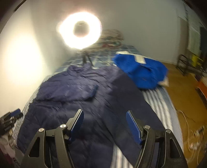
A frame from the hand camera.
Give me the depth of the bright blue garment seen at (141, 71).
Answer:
Estimated at 40.5 centimeters.
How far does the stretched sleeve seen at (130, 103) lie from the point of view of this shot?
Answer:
I'd estimate 31.9 centimeters.
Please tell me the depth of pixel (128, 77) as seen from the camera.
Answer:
36.4 centimeters.
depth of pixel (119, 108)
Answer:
Close to 31.8 centimeters.
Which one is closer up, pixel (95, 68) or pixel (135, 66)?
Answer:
That would be pixel (135, 66).
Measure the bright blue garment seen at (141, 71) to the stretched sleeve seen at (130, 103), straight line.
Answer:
I'd say 20.5 centimeters.
